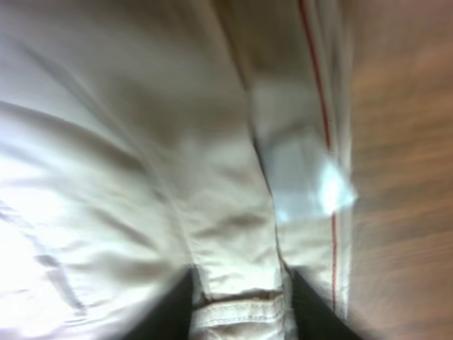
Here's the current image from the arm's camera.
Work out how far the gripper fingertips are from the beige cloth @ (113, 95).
About 8.3 centimetres.
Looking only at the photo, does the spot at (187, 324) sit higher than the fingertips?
No.
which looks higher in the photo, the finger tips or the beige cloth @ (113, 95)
The beige cloth @ (113, 95).
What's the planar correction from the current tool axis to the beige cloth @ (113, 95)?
Left by 4.9 centimetres; up by 4.8 centimetres.
